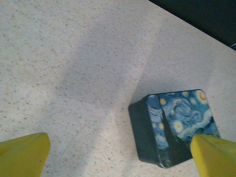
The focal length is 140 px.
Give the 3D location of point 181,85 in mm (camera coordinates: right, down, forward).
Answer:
(187, -8, 422)

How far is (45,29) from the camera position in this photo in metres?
0.309

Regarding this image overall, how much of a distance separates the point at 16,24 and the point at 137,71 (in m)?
0.283

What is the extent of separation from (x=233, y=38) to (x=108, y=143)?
67.7 centimetres

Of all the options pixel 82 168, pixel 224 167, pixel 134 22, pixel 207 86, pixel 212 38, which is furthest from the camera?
pixel 212 38

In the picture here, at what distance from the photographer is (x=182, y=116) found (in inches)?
11.15

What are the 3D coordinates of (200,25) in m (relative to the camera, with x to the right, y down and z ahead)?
(0.334, -0.253, 0.576)

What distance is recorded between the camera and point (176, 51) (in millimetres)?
466

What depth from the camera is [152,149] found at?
0.821 ft

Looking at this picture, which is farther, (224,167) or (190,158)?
(190,158)

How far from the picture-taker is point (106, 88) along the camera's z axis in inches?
12.64

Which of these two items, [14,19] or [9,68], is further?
[14,19]

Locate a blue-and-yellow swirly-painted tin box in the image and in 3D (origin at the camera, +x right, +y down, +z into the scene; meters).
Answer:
(177, 125), at (0.113, 0.071, 0.271)

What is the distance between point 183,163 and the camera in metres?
0.338

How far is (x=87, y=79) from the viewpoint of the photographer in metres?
0.311

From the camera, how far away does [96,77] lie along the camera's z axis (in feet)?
1.051

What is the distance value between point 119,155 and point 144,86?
6.85 inches

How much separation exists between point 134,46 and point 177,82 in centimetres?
16.4
